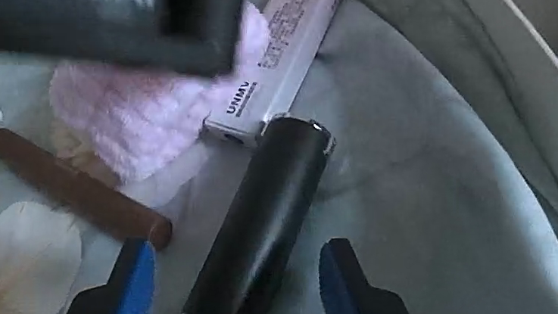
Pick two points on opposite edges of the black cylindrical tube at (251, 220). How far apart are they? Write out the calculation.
Actual span ≈ 2.1 cm
Edges: (228, 210), (294, 240)
Span in the image = √((294 − 228)² + (240 − 210)²) = 72 px
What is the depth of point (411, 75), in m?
0.15
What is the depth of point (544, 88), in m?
0.12
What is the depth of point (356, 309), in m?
0.09
